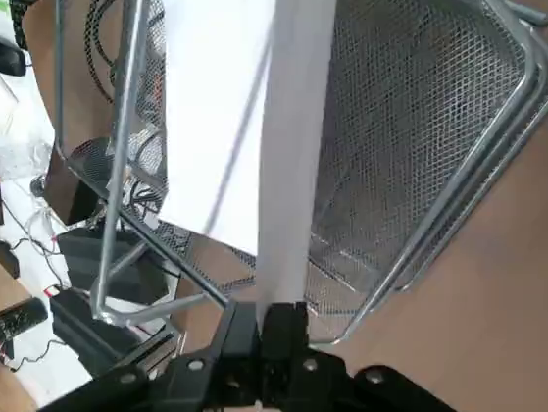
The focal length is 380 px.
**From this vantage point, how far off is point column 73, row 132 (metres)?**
Roughly 0.406 metres.

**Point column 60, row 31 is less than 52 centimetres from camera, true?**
yes

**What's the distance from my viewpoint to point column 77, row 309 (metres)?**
Approximately 0.864 metres.

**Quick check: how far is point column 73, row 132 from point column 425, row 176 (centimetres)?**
Estimated: 35.7 centimetres.

